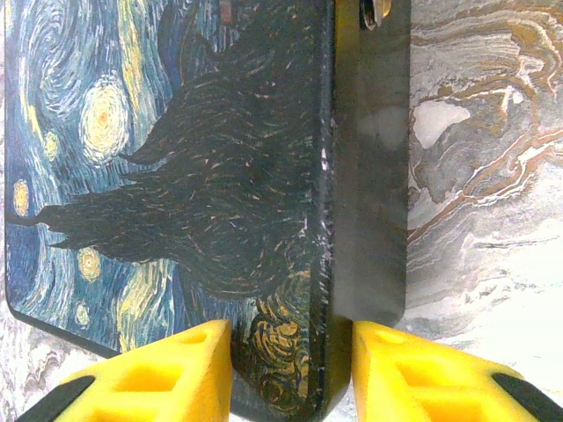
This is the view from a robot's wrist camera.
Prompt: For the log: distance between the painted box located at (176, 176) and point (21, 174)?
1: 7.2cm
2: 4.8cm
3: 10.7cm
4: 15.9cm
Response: 3

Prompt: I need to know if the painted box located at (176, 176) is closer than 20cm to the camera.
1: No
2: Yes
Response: 2

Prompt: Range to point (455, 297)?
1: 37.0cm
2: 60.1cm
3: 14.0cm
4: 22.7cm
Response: 3

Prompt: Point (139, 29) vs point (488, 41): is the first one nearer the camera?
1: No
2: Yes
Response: 2

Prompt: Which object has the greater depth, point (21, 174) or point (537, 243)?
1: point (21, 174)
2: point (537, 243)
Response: 1

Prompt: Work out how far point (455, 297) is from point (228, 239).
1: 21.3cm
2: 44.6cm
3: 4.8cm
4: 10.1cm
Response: 4

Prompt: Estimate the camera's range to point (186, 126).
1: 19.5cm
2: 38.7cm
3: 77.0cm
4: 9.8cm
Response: 4

